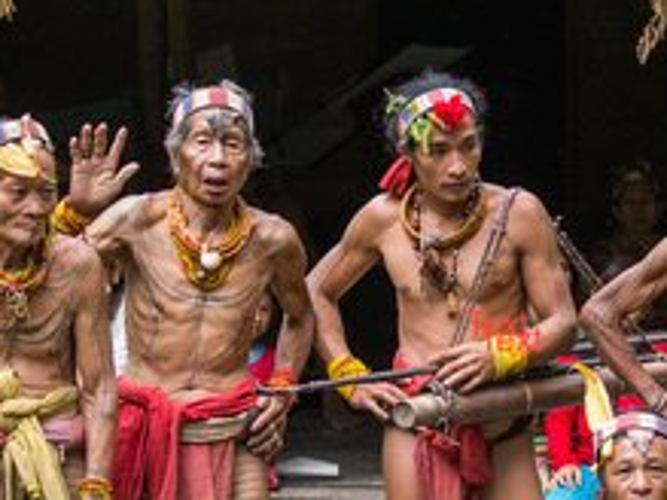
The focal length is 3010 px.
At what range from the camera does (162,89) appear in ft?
44.3

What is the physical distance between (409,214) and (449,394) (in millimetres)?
574

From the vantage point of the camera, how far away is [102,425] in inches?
300

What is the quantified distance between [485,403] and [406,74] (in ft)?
19.6

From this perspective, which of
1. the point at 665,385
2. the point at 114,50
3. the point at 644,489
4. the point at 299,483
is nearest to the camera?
the point at 644,489

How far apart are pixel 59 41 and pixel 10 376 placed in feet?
21.3

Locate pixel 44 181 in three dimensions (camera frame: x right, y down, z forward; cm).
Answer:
(-73, -17, 766)

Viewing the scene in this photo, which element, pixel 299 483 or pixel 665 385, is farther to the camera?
pixel 299 483

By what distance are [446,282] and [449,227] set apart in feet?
0.48

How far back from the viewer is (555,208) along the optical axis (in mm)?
14091

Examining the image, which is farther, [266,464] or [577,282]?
[577,282]

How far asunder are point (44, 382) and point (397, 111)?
3.89 ft

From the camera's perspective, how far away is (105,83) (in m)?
14.0

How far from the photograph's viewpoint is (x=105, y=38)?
1405 cm

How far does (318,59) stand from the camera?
14.1 m

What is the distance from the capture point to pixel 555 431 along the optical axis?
10710 mm

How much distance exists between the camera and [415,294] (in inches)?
316

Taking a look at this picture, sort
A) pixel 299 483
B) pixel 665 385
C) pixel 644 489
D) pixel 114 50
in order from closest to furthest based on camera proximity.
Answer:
pixel 644 489 < pixel 665 385 < pixel 299 483 < pixel 114 50

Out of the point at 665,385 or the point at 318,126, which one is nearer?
the point at 665,385

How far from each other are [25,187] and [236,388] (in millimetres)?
770

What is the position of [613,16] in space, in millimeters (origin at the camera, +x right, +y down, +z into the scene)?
(1305, -1086, 14029)

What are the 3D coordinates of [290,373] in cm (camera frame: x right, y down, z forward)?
(-11, 33, 807)

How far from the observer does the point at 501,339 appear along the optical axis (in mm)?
7840
